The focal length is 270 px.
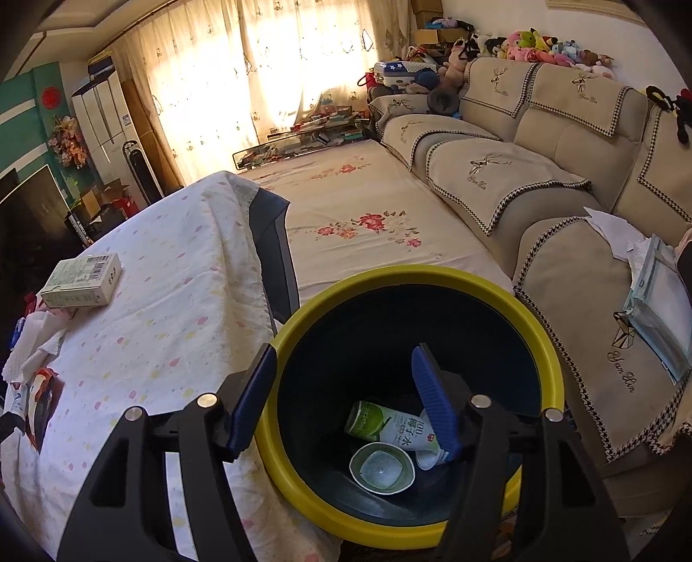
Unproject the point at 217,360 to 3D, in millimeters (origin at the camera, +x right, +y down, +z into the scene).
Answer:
(-83, 51, 155)

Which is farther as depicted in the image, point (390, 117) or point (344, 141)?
point (344, 141)

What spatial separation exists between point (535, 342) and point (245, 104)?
2.828 m

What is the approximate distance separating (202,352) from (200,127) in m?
2.827

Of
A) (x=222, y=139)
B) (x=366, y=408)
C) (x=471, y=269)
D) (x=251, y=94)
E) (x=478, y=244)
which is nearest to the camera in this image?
(x=366, y=408)

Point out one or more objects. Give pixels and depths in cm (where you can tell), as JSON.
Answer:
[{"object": "yellow-rimmed bin", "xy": [433, 280], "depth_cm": 23.7}, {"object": "coconut-water bottle", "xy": [389, 424]}, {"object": "cup", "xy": [383, 469], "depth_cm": 25.7}]

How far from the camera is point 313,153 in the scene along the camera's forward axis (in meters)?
2.066

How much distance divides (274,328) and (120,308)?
181 millimetres

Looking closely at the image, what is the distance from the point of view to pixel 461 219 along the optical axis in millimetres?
1056

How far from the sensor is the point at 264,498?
100 mm

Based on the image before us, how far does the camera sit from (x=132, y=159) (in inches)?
60.68

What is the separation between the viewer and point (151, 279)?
0.233 m

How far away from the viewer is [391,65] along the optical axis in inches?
59.43

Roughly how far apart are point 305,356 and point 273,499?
5.25 inches

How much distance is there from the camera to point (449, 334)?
251 millimetres

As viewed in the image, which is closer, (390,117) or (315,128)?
(390,117)

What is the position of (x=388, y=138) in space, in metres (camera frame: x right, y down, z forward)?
(0.300, -0.984, 1.616)

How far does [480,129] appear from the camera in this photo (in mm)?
1260
